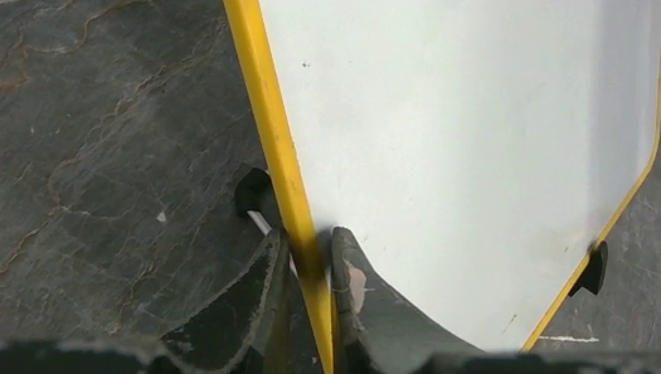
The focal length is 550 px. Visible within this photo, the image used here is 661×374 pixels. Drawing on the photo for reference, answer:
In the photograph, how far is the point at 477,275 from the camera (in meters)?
0.226

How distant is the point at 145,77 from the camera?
0.266 metres

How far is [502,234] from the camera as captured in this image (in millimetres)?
237

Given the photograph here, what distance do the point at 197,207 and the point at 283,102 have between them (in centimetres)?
14.2

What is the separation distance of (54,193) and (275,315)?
0.172m

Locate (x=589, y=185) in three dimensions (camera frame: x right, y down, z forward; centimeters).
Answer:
(14.5, -0.1, 30.7)

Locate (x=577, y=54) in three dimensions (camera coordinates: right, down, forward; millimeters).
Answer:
(116, -62, 257)

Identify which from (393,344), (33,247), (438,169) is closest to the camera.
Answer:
(393,344)

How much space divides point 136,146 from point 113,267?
5.8 cm

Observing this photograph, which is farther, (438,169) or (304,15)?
(438,169)

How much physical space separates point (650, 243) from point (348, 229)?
14.71 inches

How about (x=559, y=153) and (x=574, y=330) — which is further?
(x=574, y=330)

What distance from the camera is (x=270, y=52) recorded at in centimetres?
12.1

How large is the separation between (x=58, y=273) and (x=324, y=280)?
0.129 meters

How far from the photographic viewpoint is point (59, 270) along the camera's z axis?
0.713 ft

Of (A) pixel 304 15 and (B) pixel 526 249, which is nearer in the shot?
(A) pixel 304 15

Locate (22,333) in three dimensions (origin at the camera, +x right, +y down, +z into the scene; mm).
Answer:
(-117, 55, 203)

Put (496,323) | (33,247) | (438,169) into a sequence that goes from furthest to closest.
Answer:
(496,323) → (33,247) → (438,169)

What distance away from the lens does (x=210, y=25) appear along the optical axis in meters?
0.296

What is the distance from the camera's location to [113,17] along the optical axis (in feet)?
0.882

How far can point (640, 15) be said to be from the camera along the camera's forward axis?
31.5 centimetres

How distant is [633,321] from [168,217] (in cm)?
32.5

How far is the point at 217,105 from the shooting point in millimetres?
280
